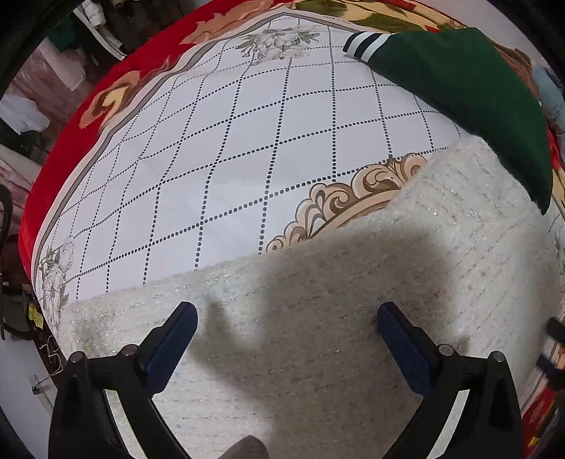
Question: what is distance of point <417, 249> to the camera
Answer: Maybe 12.4 centimetres.

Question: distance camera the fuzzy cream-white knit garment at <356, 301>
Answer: Looks like 12.1 centimetres.

